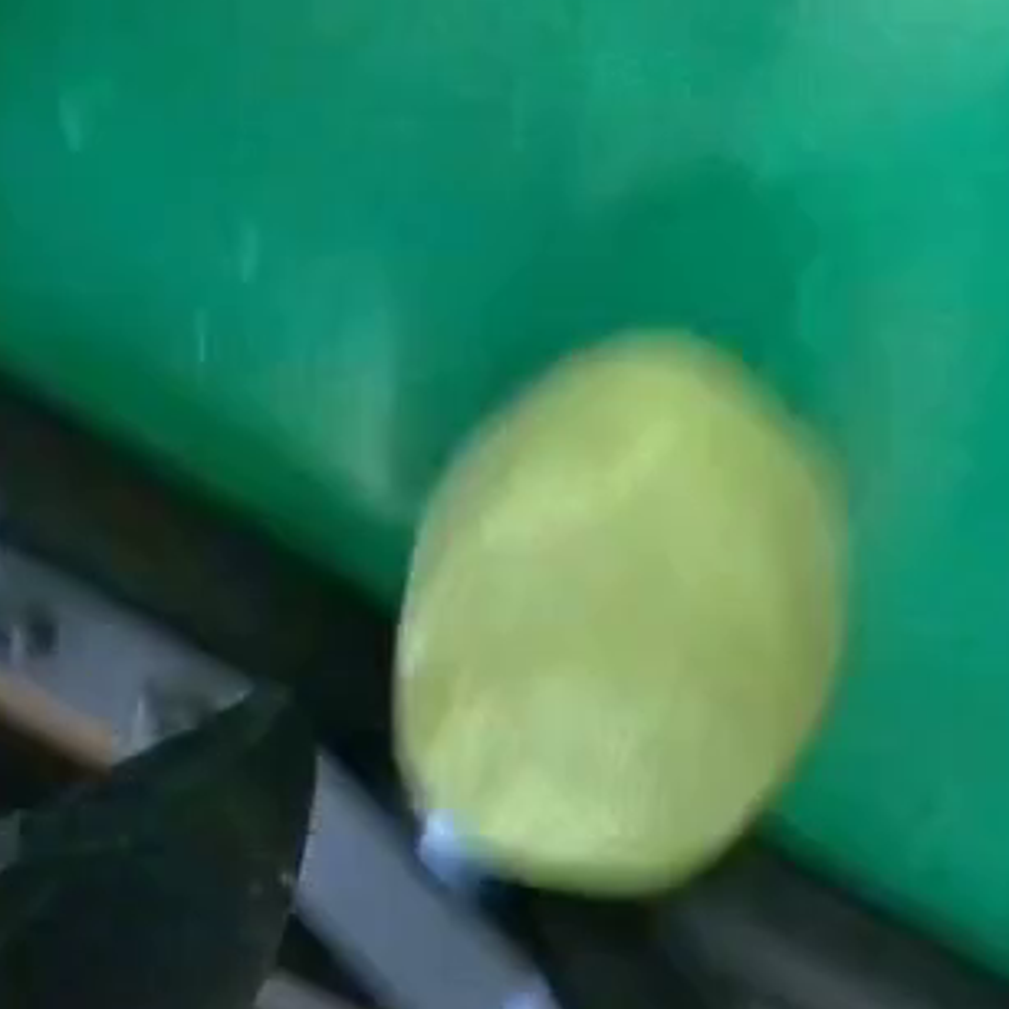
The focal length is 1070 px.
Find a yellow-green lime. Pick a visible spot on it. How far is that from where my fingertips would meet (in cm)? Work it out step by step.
Where the fingertips would meet: at (692, 729), depth ~ 11.0 cm
Yellow-green lime: at (619, 612), depth ~ 9.8 cm
Forward = object depth - fingertip depth = 9.8 - 11.0 = -1.2 cm
Right of the fingertips ~ -0.8 cm
Down from the fingertips ~ -1.3 cm
Total distance = sqrt(forward**2 + right**2 + down**2) = sqrt((-1.2)**2 + (-0.8)**2 + (-1.3)**2) = 1.9 cm
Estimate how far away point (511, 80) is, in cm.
10.7
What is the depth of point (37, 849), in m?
0.070
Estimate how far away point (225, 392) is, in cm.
12.9
